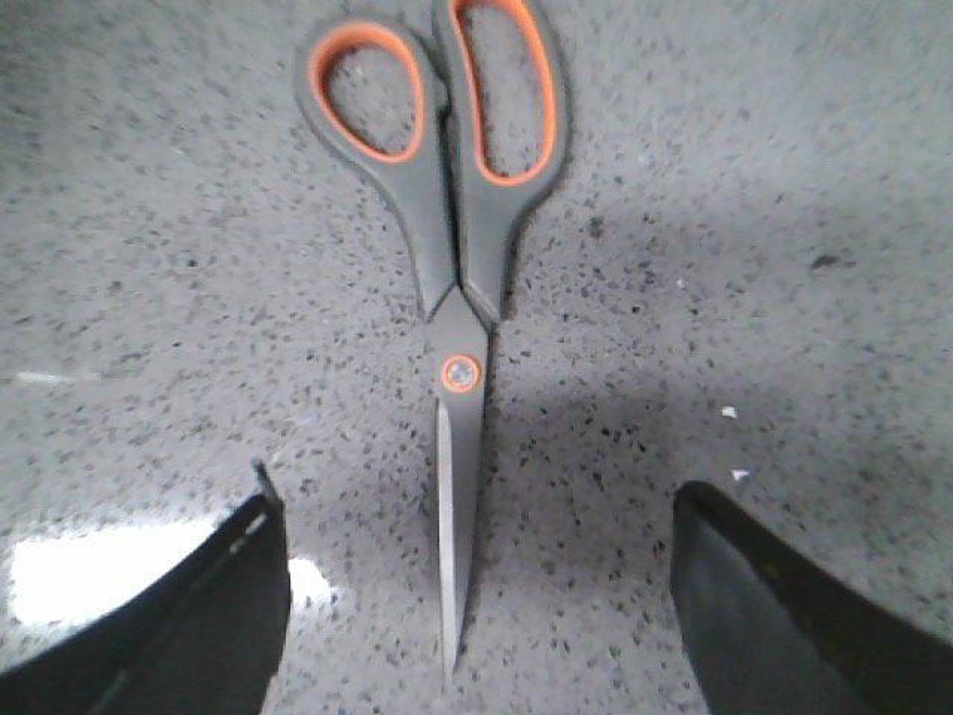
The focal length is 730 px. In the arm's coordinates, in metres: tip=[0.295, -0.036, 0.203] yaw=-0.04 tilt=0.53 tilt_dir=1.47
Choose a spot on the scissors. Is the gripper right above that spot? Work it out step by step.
Scissors: at (462, 246)
Spot straight below the gripper: (473, 509)
Error right in the picture ≈ -0.001 m
Error up in the picture ≈ 0.073 m
Picture right, in the arm's axes = (cos(yaw), sin(yaw)) = (cos(-0.04), sin(-0.04)) = (0.999, -0.040)
Picture up, in the arm's axes = (-sin(yaw), cos(yaw)) = (0.040, 0.999)
Move = error right · picture right + error up · picture up = -0.001 · (0.999, -0.040) + 0.073 · (0.040, 0.999) = (0.002, 0.073) m
Target = tip + move = (0.295, -0.036) + (0.002, 0.073) = (0.297, 0.037) m
Length of the move = √(0.002² + 0.073²) = 0.073 m
Lined up (within 0.02 m)? 0.073 ≥ 0.02, so no
